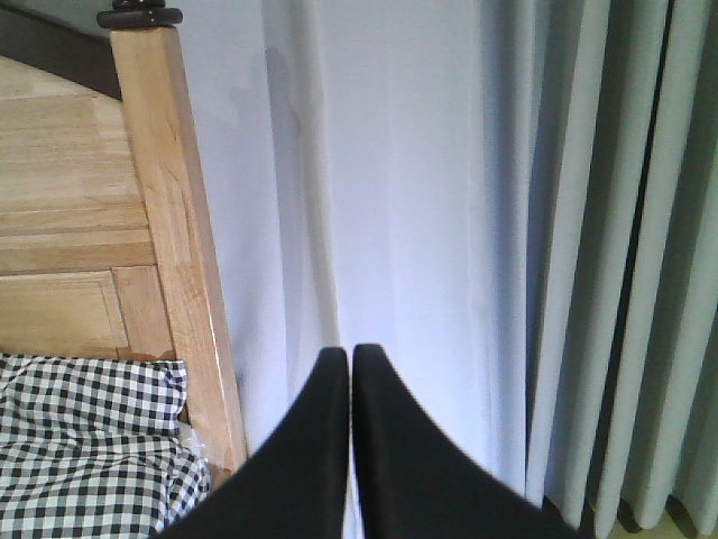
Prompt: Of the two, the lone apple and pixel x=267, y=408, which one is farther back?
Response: not in the image

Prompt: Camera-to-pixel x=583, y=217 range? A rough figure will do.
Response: 0.94 m

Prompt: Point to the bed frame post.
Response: x=181, y=248

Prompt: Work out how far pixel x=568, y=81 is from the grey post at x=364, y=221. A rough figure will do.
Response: grey post not found

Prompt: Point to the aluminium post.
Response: not found

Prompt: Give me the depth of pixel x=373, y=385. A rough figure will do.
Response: 0.10 m

